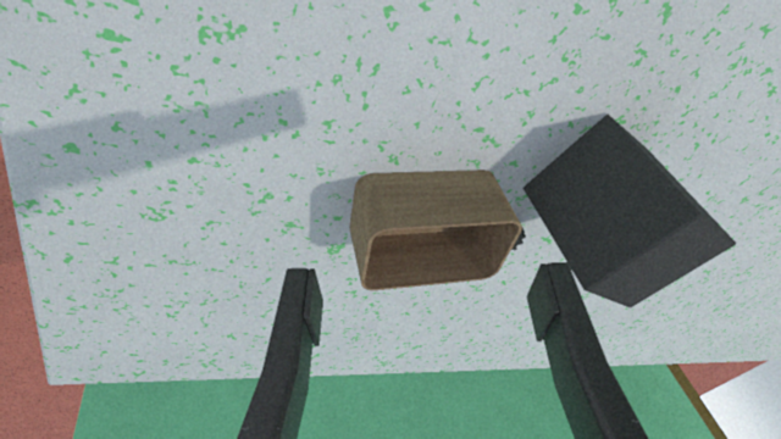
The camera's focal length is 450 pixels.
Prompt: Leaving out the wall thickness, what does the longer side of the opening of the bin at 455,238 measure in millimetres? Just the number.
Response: 73

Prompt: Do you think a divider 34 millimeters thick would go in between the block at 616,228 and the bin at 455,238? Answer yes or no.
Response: no

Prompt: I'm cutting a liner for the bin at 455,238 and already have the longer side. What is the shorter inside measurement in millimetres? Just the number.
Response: 44

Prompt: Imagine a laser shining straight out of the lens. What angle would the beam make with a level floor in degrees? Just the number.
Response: 41

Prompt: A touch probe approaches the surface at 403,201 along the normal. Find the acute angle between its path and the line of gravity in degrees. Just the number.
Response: 90

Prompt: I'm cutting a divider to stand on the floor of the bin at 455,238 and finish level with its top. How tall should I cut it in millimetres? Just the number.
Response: 35

